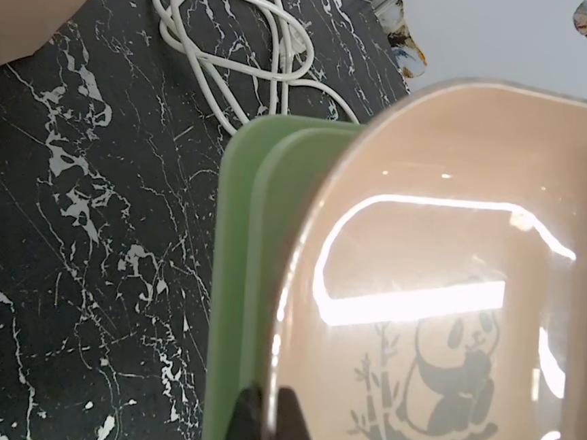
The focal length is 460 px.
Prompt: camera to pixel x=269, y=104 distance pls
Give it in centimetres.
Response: 49.9 cm

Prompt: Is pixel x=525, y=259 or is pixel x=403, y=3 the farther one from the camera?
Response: pixel x=403, y=3

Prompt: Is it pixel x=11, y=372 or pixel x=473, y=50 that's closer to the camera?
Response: pixel x=11, y=372

